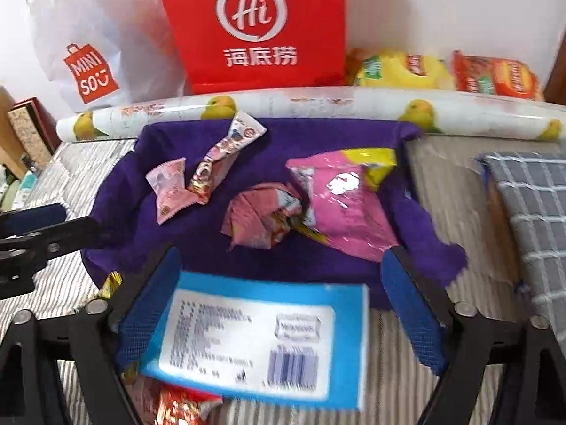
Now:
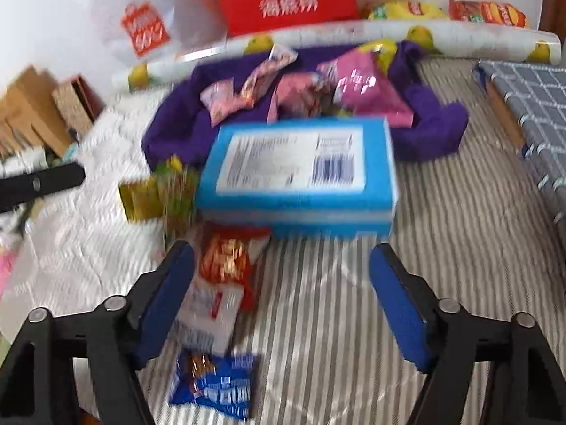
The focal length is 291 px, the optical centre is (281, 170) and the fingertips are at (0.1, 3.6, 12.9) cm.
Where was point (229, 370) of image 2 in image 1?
out of view
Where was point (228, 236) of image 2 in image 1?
[179, 396]
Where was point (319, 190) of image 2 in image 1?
[275, 393]
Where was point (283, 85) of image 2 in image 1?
[240, 208]
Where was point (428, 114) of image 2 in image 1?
[418, 243]
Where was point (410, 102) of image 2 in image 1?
[398, 225]
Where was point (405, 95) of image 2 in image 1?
[393, 210]
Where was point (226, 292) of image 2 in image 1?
out of view
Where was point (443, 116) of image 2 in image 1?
[435, 254]
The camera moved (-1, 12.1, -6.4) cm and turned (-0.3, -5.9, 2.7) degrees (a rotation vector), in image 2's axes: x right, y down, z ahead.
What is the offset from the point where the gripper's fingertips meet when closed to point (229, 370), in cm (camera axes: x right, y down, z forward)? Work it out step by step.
In image 1: out of view, so can't triangulate
Depth ≈ 16.8 cm
Right of the camera ≈ -3.7 cm
Down from the camera ≈ 14.2 cm
From the fingertips = (right, down, depth) − fingertips = (-3.7, 14.2, 16.8) − (0.1, 3.6, 12.9) = (-3.8, 10.6, 3.9) cm
Between the fingers? no
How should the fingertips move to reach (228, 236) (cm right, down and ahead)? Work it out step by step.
In image 1: (179, 396)
Lens distortion: too large to triangulate
Depth ≈ 23.4 cm
Right of the camera ≈ -4.4 cm
Down from the camera ≈ 5.5 cm
From the fingertips = (right, down, depth) − fingertips = (-4.4, 5.5, 23.4) − (0.1, 3.6, 12.9) = (-4.5, 1.9, 10.5) cm
Between the fingers? no
